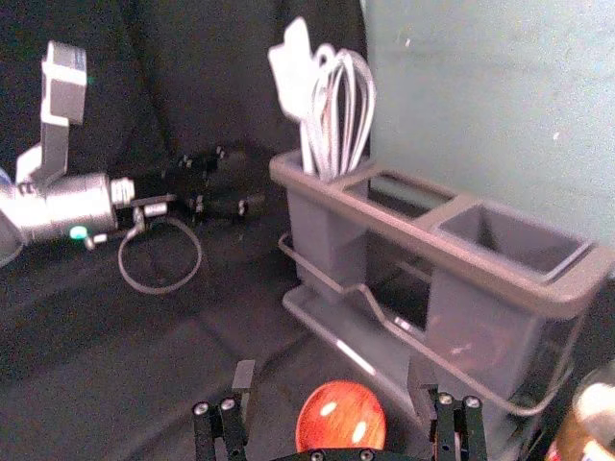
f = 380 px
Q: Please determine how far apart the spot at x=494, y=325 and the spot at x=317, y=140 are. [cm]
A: I get 17.9 cm.
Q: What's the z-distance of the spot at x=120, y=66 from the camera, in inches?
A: Roughly 26.9 in.
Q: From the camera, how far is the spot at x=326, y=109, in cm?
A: 29.0 cm, roughly.
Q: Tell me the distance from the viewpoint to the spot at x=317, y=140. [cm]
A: Roughly 29.5 cm from the viewpoint.
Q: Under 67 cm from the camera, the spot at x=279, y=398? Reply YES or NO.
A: YES
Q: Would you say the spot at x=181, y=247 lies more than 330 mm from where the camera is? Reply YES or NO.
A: YES
